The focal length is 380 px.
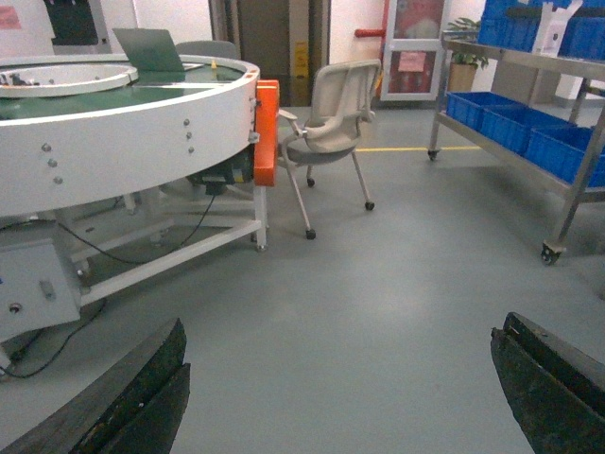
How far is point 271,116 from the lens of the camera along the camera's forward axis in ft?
5.073

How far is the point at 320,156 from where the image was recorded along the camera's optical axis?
77.58 inches

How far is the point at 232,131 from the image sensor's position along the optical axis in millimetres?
1382

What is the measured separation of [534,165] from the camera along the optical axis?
1956 mm

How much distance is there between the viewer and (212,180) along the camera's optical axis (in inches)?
63.04

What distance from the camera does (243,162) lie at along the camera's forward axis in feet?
5.122

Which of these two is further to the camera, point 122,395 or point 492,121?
point 492,121

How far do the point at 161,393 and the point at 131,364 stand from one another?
1.0 centimetres

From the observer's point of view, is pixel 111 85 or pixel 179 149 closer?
pixel 179 149

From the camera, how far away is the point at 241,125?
1433mm

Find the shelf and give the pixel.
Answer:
(529, 105)

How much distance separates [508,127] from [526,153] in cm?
22.1

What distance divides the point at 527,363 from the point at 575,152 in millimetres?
2023

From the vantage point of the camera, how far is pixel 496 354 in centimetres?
10.3

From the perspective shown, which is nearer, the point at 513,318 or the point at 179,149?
the point at 513,318

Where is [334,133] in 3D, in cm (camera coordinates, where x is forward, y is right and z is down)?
(191.2, 11.0, -52.0)

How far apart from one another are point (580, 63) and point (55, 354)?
93.43 inches

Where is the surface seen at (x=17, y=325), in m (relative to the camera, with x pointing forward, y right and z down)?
(1.197, -0.927, 0.277)
